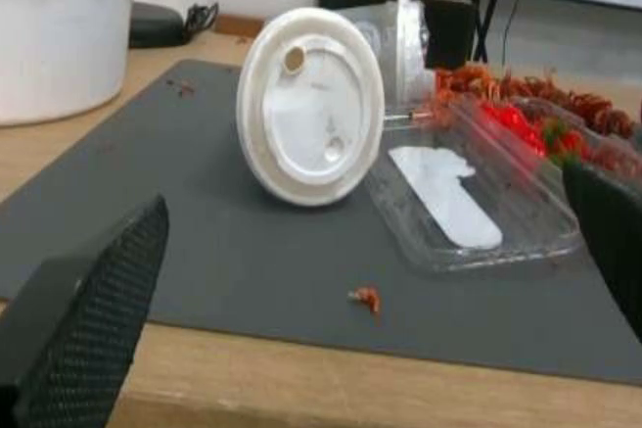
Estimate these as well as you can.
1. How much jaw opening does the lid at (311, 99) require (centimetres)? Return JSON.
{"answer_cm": 9}
